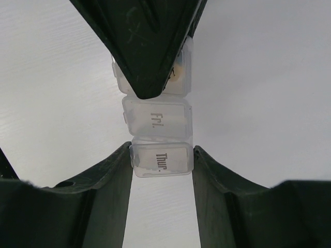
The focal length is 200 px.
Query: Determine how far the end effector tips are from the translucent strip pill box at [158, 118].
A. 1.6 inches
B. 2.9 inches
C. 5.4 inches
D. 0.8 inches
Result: A. 1.6 inches
